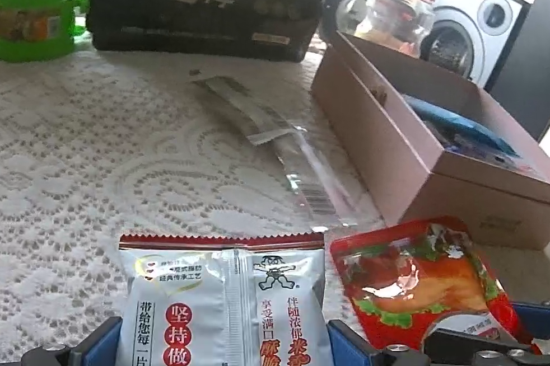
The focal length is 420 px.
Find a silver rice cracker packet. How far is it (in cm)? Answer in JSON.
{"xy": [223, 352], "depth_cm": 12.9}
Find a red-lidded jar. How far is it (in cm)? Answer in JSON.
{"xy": [397, 22], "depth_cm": 40.0}
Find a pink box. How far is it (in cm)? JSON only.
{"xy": [413, 178], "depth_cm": 24.0}
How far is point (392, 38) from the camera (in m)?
0.413
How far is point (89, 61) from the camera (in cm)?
32.3
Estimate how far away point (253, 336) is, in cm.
13.2
